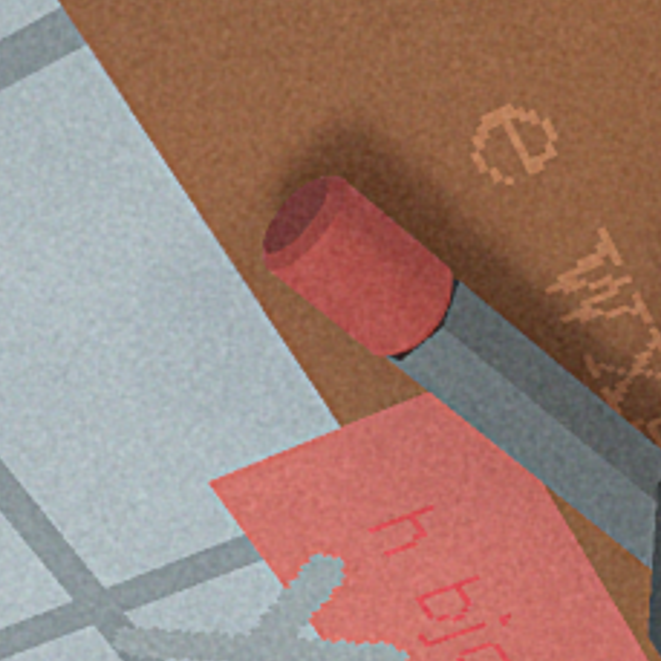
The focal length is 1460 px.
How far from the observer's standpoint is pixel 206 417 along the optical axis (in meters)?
0.14

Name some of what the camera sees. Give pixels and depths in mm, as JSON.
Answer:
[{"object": "pencil", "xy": [466, 356], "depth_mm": 122}]

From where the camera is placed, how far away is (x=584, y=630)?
15.3cm

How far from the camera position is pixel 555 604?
15.1 centimetres

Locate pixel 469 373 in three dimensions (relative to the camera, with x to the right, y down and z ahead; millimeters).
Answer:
(11, 3, 123)

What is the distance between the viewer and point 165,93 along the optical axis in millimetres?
117

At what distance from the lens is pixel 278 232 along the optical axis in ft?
0.39

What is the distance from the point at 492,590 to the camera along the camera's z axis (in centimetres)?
15.0

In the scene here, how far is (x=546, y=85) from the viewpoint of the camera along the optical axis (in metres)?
0.12

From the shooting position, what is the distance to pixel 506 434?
0.13m
